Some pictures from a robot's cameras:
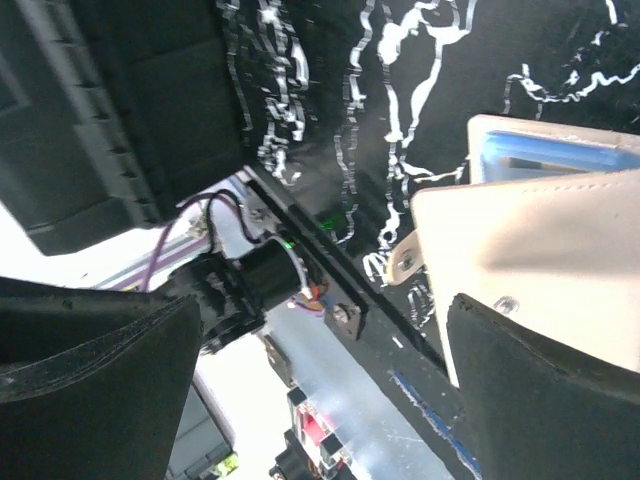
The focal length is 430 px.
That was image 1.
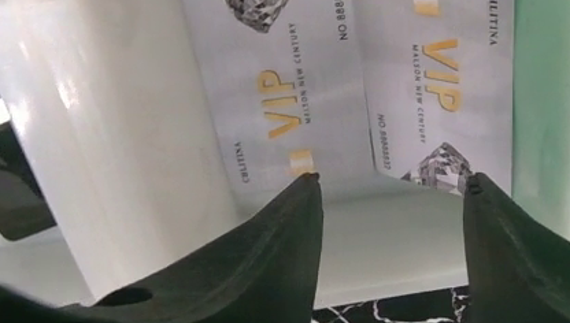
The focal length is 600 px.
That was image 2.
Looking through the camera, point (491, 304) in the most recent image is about 93 millimeters away.
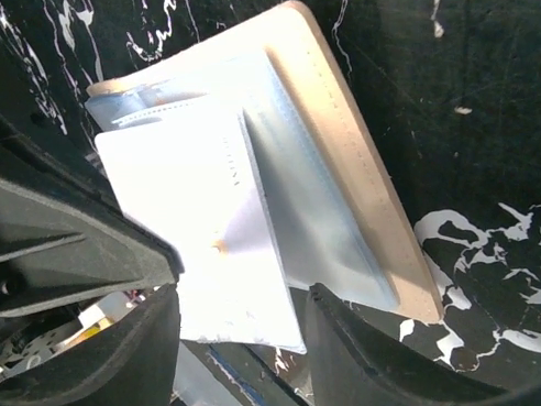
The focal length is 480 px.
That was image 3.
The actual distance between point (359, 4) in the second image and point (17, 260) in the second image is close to 158 millimeters.
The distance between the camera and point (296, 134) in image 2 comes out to 218 millimeters.
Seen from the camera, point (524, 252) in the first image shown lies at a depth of 143 millimeters.
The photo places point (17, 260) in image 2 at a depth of 244 millimeters.
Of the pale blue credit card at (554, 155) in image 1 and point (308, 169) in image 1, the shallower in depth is the pale blue credit card at (554, 155) in image 1.
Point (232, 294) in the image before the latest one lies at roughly 78 millimeters from the camera.
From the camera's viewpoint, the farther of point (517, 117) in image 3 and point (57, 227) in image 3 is point (57, 227) in image 3.
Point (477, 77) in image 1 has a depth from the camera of 172 millimeters.
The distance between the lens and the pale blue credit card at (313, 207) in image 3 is 147 millimeters.
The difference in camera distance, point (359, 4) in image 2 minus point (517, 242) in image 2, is 96 millimeters.
